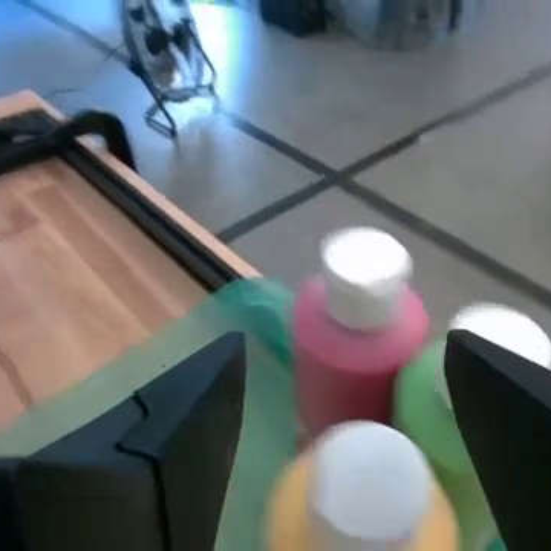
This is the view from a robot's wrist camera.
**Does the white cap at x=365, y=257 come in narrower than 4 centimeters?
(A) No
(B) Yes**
B

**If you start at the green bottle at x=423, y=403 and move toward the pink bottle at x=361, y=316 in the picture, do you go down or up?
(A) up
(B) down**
A

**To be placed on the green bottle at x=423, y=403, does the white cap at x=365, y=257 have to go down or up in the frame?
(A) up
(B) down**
B

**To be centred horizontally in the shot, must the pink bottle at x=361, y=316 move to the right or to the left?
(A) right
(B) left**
B

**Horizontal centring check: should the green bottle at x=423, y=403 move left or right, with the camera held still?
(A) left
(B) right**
A

